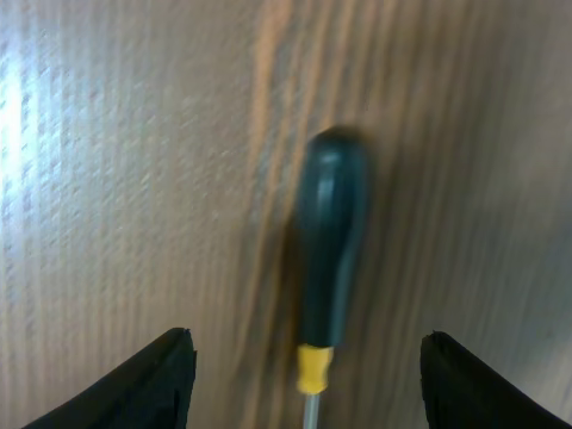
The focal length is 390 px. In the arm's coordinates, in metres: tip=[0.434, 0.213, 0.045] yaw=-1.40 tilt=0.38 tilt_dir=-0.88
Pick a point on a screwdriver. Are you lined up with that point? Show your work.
Screwdriver: at (333, 190)
Going straight down, the gripper lands at: (259, 266)
Offset right in the picture ≈ 0.026 m
Offset up in the picture ≈ 0.029 m
Picture right, in the arm's axes = (cos(yaw), sin(yaw)) = (cos(-1.40), sin(-1.40)) = (0.170, -0.985)
Picture up, in the arm's axes = (-sin(yaw), cos(yaw)) = (0.985, 0.170)
Move = offset right * picture right + offset up * picture up = 0.026 * (0.170, -0.985) + 0.029 * (0.985, 0.170) = (0.033, -0.021) m
Target = tip + move = (0.434, 0.213) + (0.033, -0.021) = (0.467, 0.192) m
Distance to move = sqrt(0.033^2 + (-0.021)^2) = 0.039 m
Lined up (within 0.02 m)? 0.039 >= 0.02, so no
